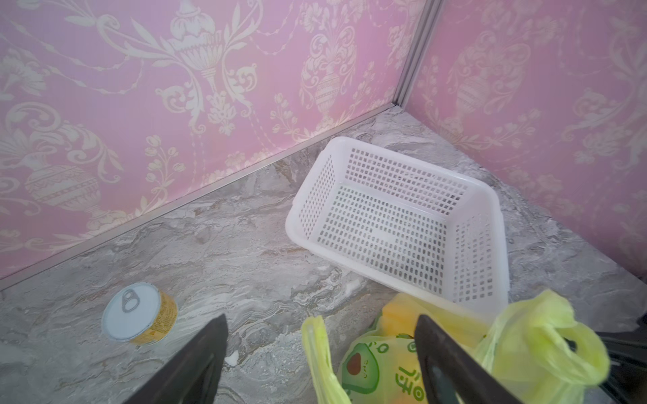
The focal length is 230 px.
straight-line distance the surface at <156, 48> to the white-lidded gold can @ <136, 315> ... 369 mm.
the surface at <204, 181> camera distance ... 549 mm.
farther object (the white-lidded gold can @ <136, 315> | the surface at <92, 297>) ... The surface at <92, 297>.
